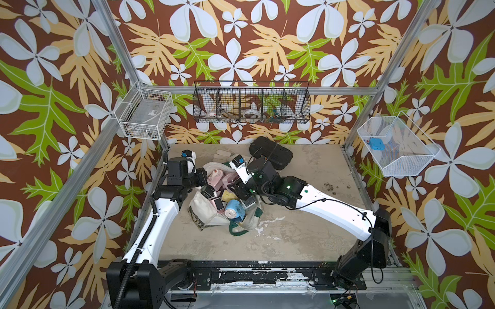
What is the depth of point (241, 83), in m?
0.938
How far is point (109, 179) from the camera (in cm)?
75.0
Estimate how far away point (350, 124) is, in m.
1.146
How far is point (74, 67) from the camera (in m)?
0.600
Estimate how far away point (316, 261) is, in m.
0.811
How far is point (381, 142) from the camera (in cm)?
88.0
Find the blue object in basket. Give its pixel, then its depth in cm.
(376, 144), 87.6 cm
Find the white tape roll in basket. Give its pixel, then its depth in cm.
(255, 113), 99.6 cm
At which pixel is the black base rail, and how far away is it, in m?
(201, 276), 0.763 m
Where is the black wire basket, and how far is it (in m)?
(218, 101), 0.985 m
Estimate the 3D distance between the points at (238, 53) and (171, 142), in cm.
71.1
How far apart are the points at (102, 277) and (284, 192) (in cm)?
76.1
